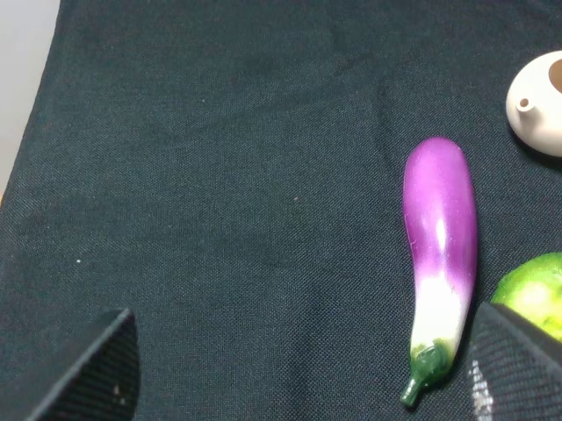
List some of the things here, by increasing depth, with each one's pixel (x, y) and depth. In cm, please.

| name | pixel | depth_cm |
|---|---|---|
| green round vegetable | [533, 289] | 32.4 |
| purple eggplant | [440, 212] | 36.7 |
| white ceramic teapot | [534, 98] | 40.3 |

